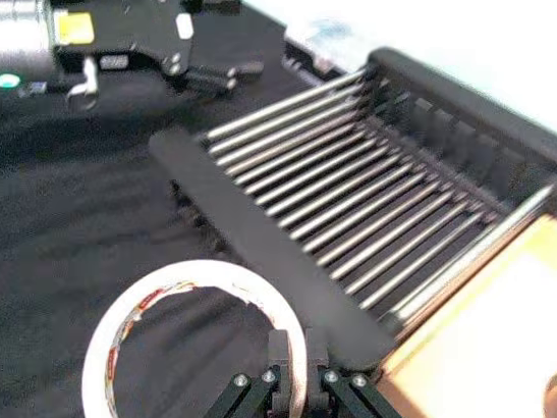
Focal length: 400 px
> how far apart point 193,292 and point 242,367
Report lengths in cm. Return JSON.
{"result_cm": 7.1}
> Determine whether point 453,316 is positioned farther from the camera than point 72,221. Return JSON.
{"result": false}
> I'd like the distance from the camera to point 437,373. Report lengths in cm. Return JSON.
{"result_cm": 26.8}
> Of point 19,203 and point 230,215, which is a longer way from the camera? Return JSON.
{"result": "point 19,203"}
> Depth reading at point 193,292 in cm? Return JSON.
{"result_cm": 30.7}
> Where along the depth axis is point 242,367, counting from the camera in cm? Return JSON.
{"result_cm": 26.8}
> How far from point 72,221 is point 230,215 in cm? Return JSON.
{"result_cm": 18.3}
